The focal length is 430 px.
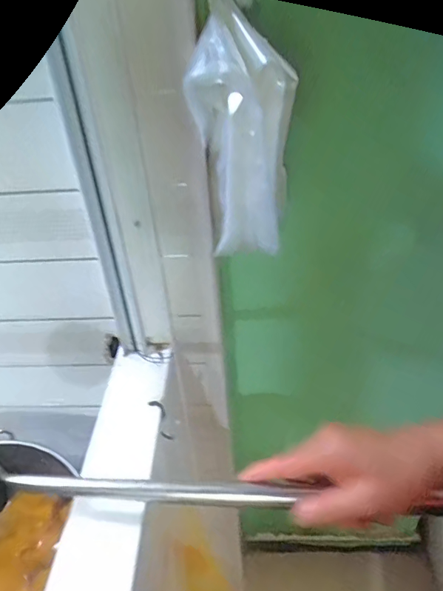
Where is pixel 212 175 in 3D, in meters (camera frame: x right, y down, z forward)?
(-0.011, -0.142, 0.511)

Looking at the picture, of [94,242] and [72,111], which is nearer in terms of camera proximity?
[72,111]

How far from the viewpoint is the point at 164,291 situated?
2.020 feet

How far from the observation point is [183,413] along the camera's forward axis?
0.734m

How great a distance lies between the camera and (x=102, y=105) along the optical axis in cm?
43.8

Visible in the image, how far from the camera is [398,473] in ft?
1.010

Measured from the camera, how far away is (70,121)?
0.438 meters

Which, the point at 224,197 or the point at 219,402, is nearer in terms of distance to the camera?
the point at 224,197

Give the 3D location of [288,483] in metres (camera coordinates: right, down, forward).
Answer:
(0.053, 0.149, 0.347)

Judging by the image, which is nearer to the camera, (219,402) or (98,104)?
(98,104)

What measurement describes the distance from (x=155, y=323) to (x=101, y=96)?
313mm

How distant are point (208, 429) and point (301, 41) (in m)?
0.612

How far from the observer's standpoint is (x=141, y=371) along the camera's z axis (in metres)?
0.591

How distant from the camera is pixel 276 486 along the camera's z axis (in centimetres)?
35.0

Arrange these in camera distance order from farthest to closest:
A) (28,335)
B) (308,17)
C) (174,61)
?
(28,335) → (308,17) → (174,61)

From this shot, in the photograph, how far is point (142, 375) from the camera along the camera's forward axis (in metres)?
0.586

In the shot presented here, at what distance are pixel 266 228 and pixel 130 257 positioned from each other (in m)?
0.174

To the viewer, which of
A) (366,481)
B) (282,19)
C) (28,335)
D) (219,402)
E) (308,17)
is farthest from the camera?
(219,402)

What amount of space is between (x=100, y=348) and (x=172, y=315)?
0.467ft

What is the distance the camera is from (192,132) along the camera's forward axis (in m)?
0.471

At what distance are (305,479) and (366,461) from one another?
2.03 inches

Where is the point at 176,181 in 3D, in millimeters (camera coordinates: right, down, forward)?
(-54, -135, 512)

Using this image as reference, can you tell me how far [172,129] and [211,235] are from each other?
14.4 centimetres
